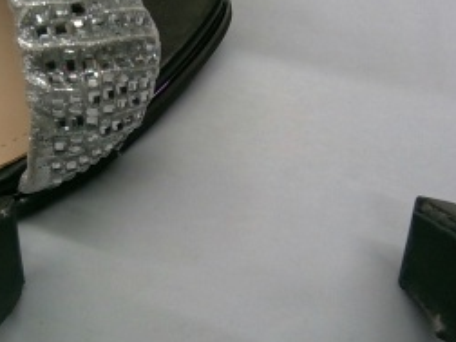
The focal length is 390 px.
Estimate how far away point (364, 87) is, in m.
0.13
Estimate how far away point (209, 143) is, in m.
0.12
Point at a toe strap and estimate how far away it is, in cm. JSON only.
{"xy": [87, 71], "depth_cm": 7.7}
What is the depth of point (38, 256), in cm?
10.3
